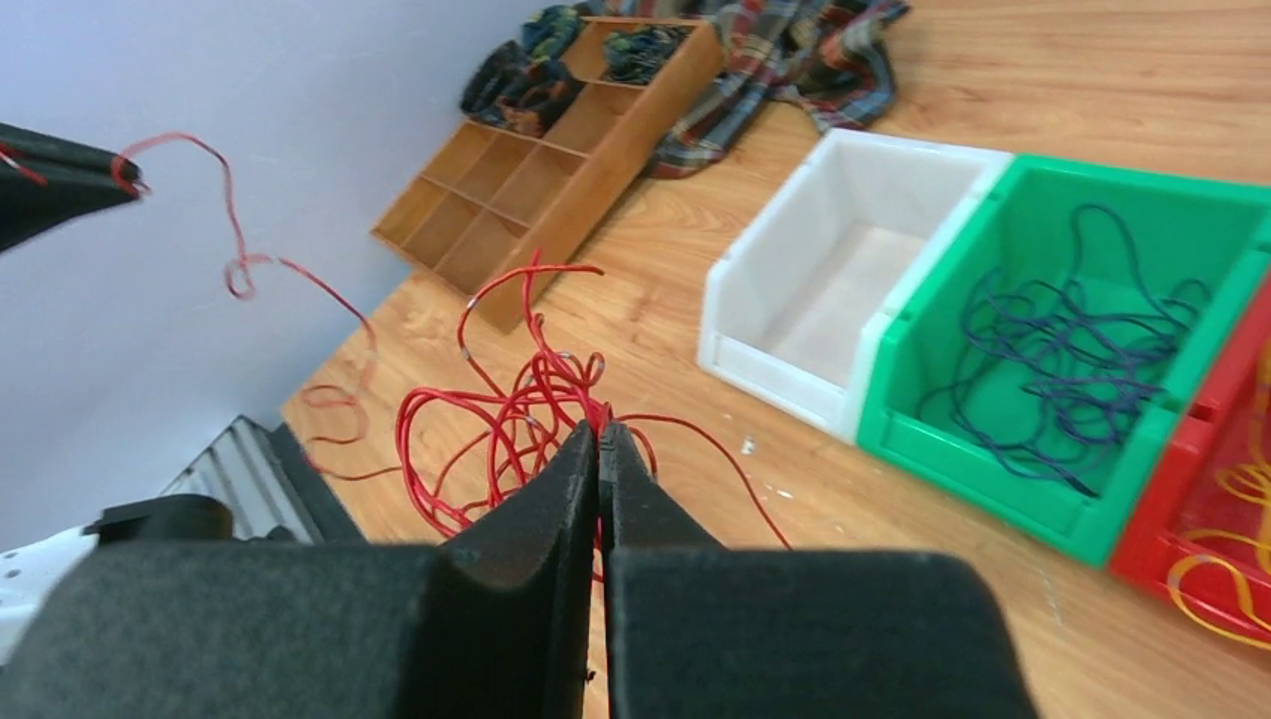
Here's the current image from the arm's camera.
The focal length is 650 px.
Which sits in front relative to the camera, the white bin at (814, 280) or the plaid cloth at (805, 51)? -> The white bin
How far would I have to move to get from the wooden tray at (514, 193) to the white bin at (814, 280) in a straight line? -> 32.1 cm
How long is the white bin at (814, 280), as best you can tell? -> 18.5 cm
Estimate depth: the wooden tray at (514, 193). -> 63.9 cm
